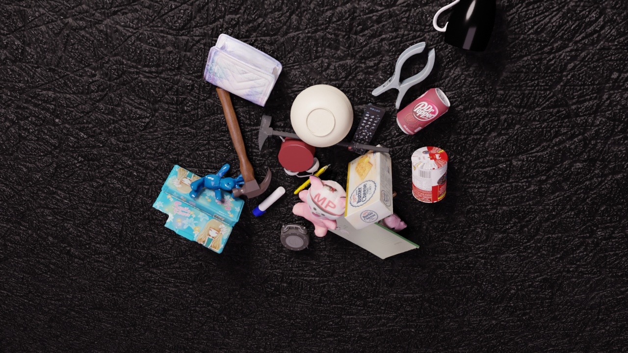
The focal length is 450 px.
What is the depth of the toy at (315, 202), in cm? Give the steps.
Edges: (342, 186), (315, 235)
True span ~ 15.1 cm
Span in pixels = sqrt((342 - 315)**2 + (235 - 186)**2) = 56 px
Depth = focal length * true span / span in pixels = 450 * 15.1 / 56 = 121.3 cm
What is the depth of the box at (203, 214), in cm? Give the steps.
Edges: (162, 186), (235, 224)
True span ~ 23.0 cm
Span in pixels = sqrt((235 - 162)**2 + (224 - 186)**2) = 82 px
Depth = focal length * true span / span in pixels = 450 * 23.0 / 82 = 126.2 cm
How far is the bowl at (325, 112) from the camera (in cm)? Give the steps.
Edges: (290, 115), (353, 115)
True span ~ 14.7 cm
Span in pixels = 353 - 290 = 63 px
Depth = focal length * true span / span in pixels = 450 * 14.7 / 63 = 105.0 cm
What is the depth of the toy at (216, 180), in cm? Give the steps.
Edges: (189, 195), (243, 179)
True span ~ 15.8 cm
Span in pixels = sqrt((243 - 189)**2 + (195 - 179)**2) = 56 px
Depth = focal length * true span / span in pixels = 450 * 15.8 / 56 = 127.0 cm
